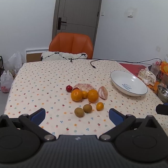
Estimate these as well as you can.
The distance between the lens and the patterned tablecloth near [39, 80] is 386 millimeters.
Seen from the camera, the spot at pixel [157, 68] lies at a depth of 555 millimeters.
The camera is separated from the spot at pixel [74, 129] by 229 millimeters.
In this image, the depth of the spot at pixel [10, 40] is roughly 1190 millimeters.
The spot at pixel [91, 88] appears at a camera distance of 363 millimeters.
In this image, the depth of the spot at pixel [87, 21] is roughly 1576 millimeters.
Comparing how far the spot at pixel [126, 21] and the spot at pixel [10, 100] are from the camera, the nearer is the spot at pixel [10, 100].
